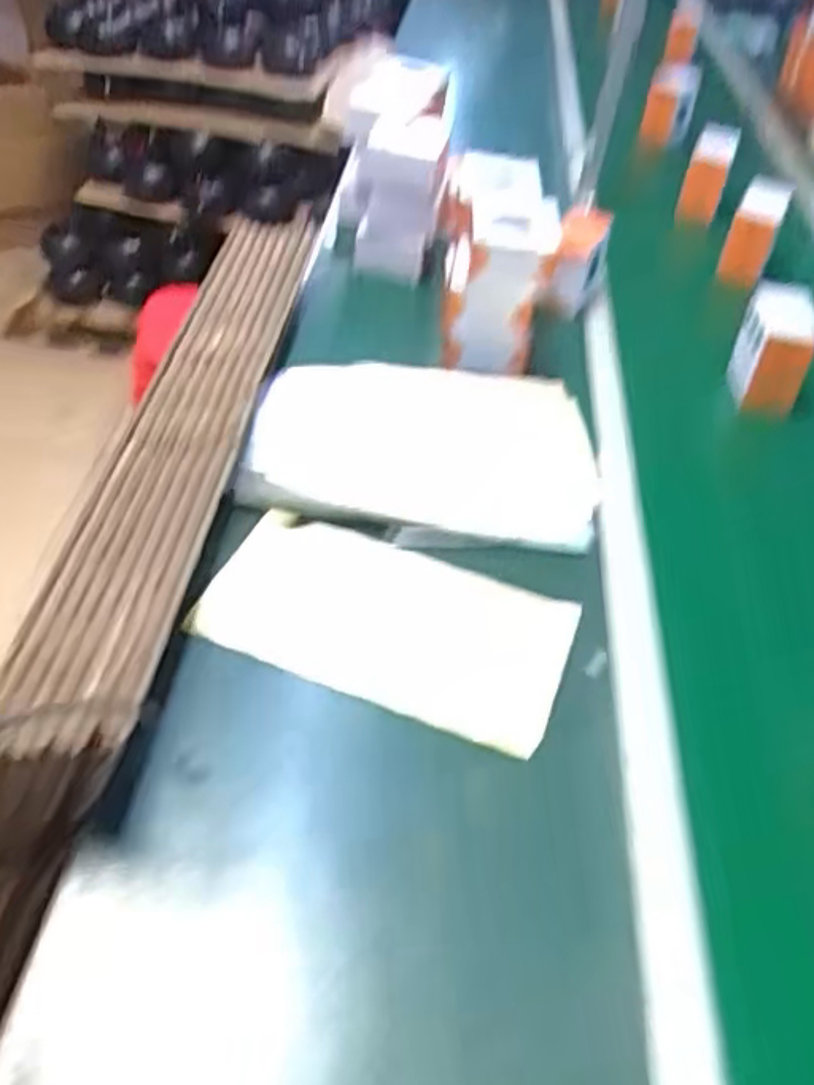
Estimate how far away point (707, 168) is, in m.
1.641
